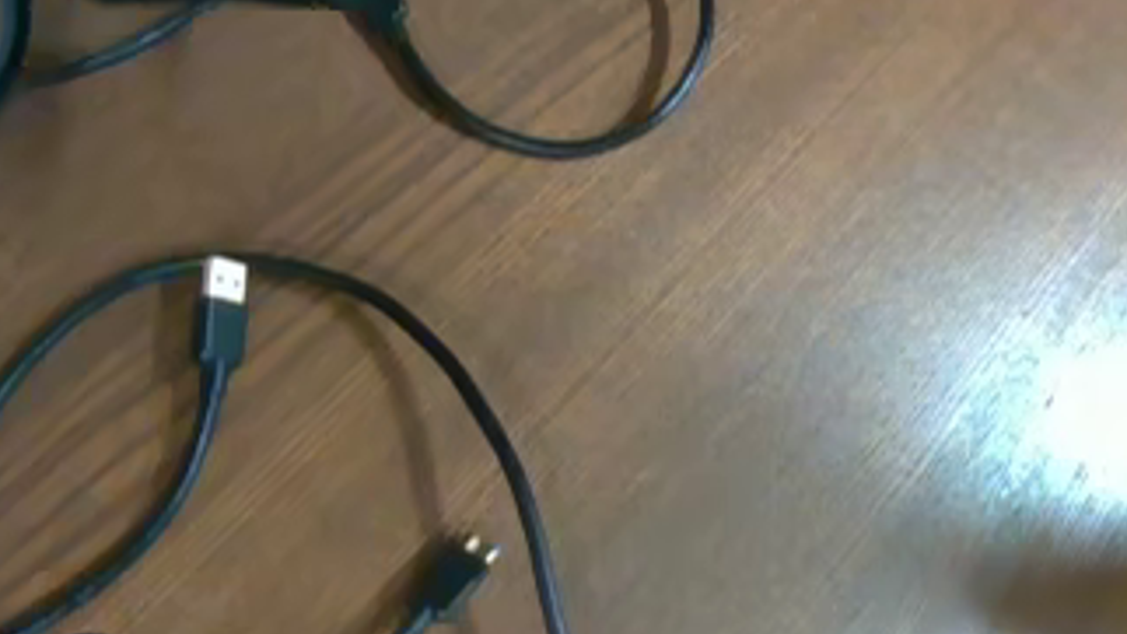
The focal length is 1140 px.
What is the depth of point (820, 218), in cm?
41.9
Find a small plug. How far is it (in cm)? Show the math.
Position in the image: (460, 569)
Opposite edges: (427, 614), (479, 536)
Apparent size = √((479 − 427)² + (614 − 536)²) = 94 px
Real size ≈ 2.7 cm
Distance from the camera = focal length × real size ÷ apparent size = 1140 × 2.7 ÷ 94 = 32.7 cm
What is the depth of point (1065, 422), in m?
0.421
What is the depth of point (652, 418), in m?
0.375
